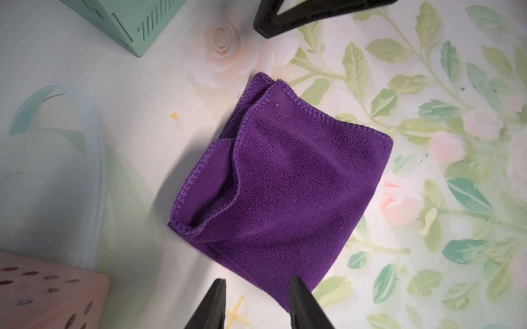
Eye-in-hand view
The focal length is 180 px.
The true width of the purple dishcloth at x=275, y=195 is 0.14 m.
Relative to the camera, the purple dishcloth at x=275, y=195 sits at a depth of 0.16 m.
